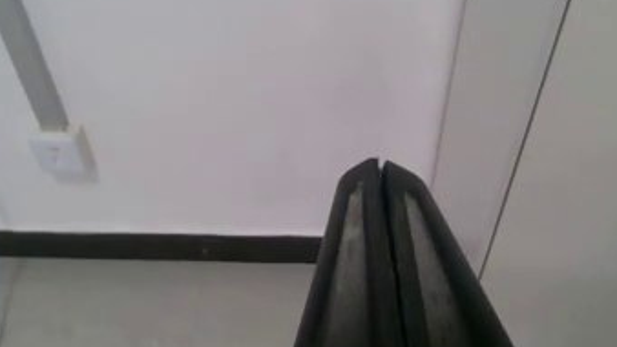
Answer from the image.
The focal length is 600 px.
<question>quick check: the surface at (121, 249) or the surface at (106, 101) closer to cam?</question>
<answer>Measured from the camera, the closer of the surface at (121, 249) and the surface at (106, 101) is the surface at (106, 101).</answer>
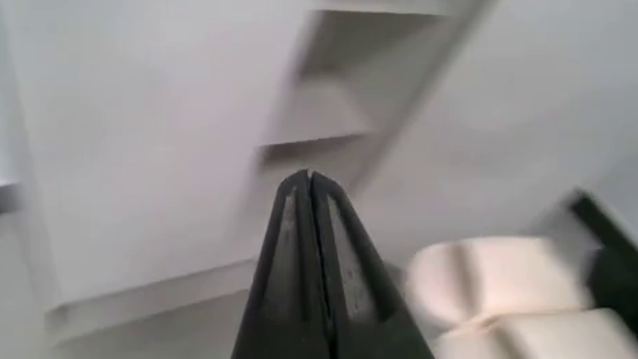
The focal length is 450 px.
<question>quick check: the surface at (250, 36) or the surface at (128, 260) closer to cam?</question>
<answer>Measured from the camera, the closer of the surface at (250, 36) and the surface at (128, 260) is the surface at (250, 36).</answer>
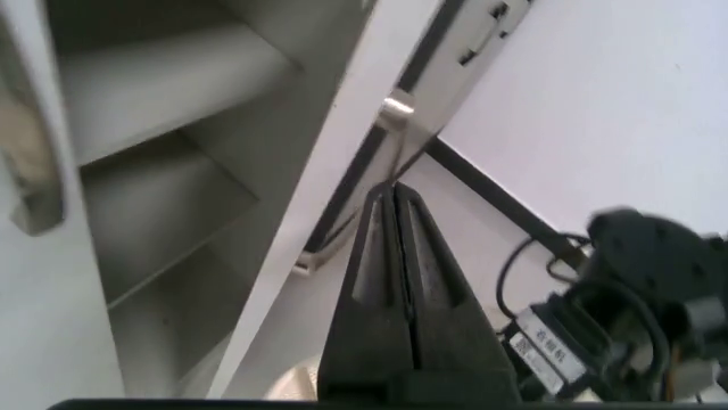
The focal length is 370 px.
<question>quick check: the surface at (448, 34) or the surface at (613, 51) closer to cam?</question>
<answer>Measured from the camera, the closer of the surface at (448, 34) and the surface at (613, 51) is the surface at (448, 34).</answer>
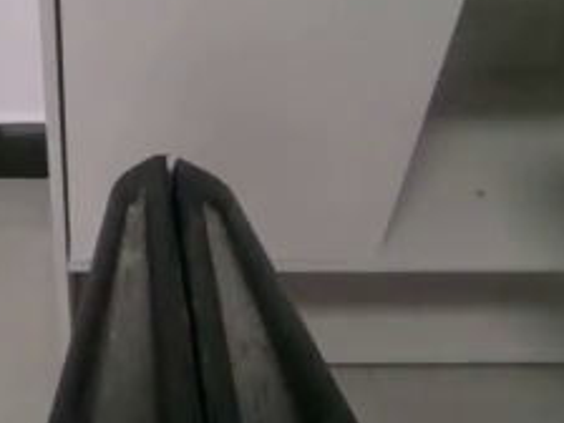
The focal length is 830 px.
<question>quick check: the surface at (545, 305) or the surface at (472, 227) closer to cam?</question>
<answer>Measured from the camera, the closer of the surface at (545, 305) and the surface at (472, 227) is the surface at (472, 227).</answer>
